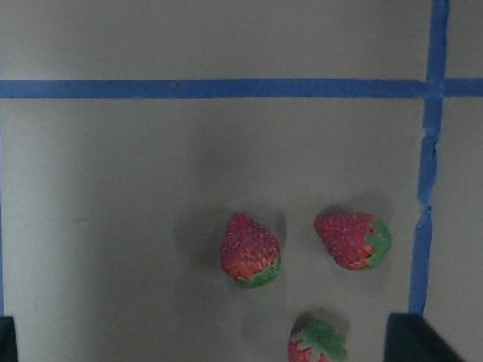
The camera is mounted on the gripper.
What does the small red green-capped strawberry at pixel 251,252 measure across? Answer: To grasp the small red green-capped strawberry at pixel 251,252, the gripper must open about 3.0 centimetres.
